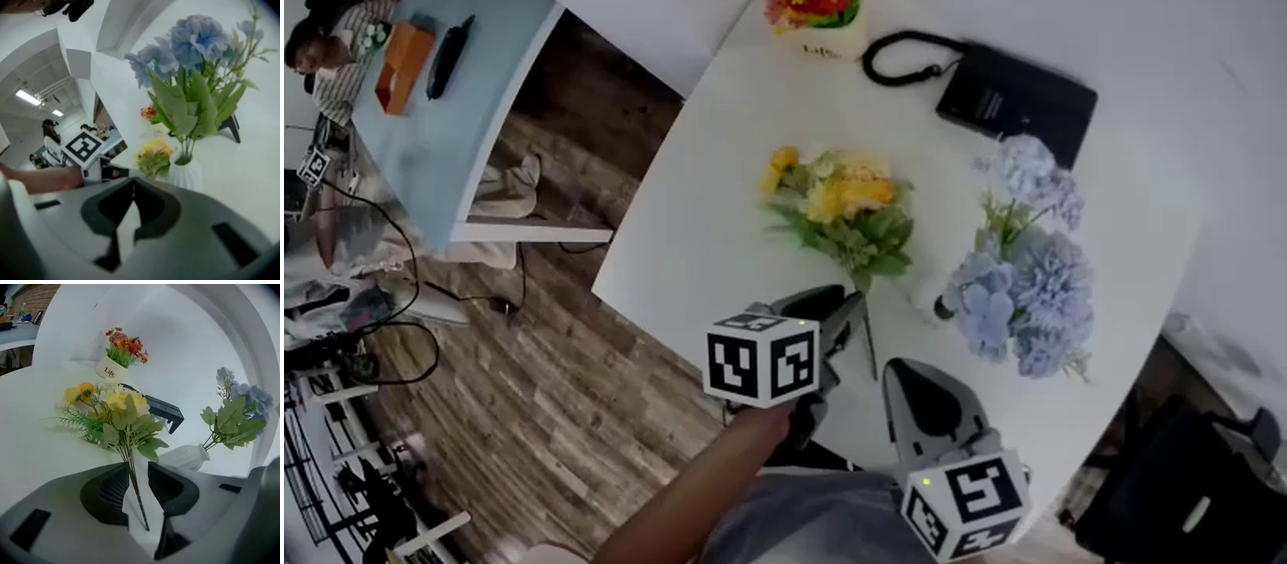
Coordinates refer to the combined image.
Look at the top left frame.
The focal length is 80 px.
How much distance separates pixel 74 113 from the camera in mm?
4011

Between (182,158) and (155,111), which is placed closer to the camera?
(182,158)

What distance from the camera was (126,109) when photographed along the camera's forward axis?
0.518 m

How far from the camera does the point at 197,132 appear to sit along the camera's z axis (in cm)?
8.8

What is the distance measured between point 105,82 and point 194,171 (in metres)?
0.645

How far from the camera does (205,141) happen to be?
0.276 m

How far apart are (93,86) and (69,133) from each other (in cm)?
507.2

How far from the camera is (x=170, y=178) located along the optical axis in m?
0.131

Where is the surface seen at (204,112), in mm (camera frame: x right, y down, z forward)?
(62, -26, 67)

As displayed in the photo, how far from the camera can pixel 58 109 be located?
294.5cm

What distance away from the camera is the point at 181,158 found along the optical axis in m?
0.134

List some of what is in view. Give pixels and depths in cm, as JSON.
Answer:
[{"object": "small white ribbed vase", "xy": [185, 173], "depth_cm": 10.8}]

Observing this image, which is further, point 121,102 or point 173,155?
point 121,102

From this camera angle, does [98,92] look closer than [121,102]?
No

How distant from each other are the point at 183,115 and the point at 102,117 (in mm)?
2435

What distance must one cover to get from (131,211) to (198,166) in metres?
0.200

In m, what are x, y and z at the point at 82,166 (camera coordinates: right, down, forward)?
(-0.089, 0.042, 0.107)

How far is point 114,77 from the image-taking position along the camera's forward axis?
444 mm
